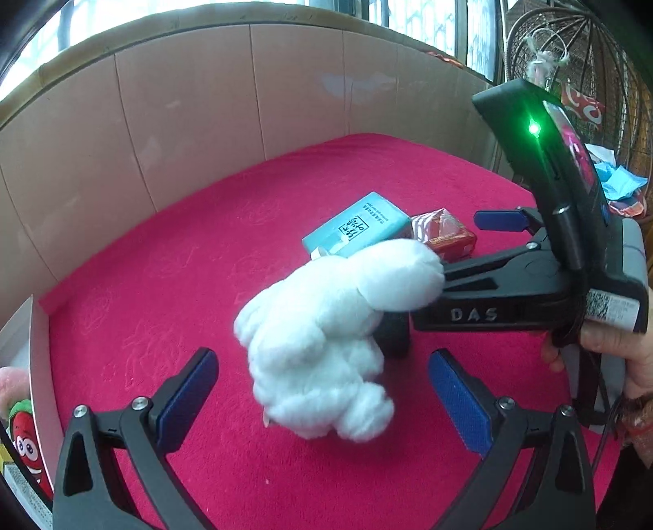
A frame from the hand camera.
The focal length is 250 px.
Operator: i need the depth for the spot at pixel x=348, y=155
Robot: 0.382 m.
Operator: What depth would a depth sensor at the camera report for the spot at pixel x=454, y=459?
Robot: 0.101 m.
Operator: Tell me how far into the scene the spot at pixel x=419, y=317 sits, measured from the camera.
Robot: 0.114 m.
Operator: What's the camera depth reading for the spot at pixel x=318, y=238?
Robot: 0.187 m.
Operator: Estimate the distance between the camera and the spot at pixel x=283, y=274.
Robot: 0.203 m.
Operator: 0.6 m — is the spot at pixel x=190, y=217 closer than that to the camera? Write 1 for yes and 0 for no.
Robot: 1
